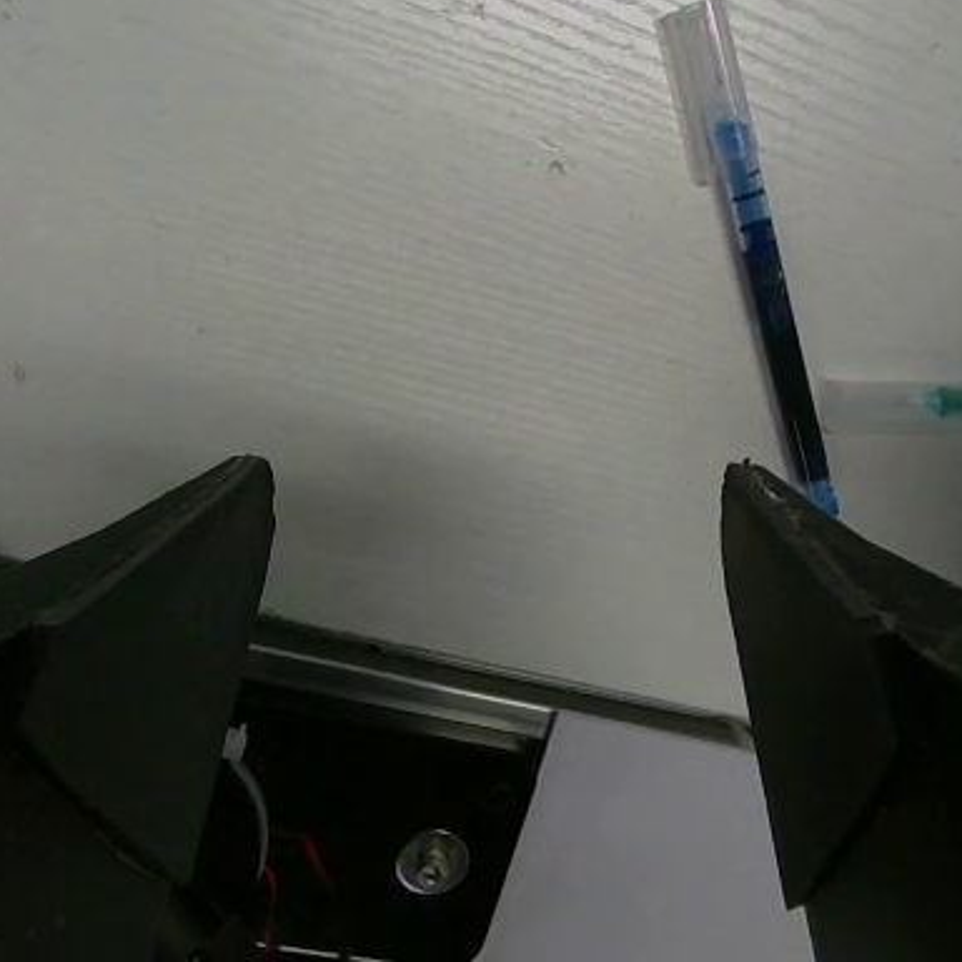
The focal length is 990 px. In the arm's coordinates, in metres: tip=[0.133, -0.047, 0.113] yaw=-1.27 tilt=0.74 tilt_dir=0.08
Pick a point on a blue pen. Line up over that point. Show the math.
Blue pen: pixel (700, 48)
Going straight down, the gripper lands at: (428, 368)
Offset right in the picture ≈ 0.068 m
Offset up in the picture ≈ 0.080 m
Picture right, in the arm's axes = (cos(yaw), sin(yaw)) = (cos(-1.27), sin(-1.27)) = (0.296, -0.955)
Picture up, in the arm's axes = (-sin(yaw), cos(yaw)) = (0.955, 0.296)
Move = offset right × picture right + offset up × picture up = 0.068 × (0.296, -0.955) + 0.080 × (0.955, 0.296) = (0.097, -0.041) m
Target = tip + move = (0.133, -0.047) + (0.097, -0.041) = (0.230, -0.088) m
Distance to move = √(0.097² + (-0.041)²) = 0.105 m
Lined up before the move (within 0.02 m)? 0.105 ≥ 0.02, so no
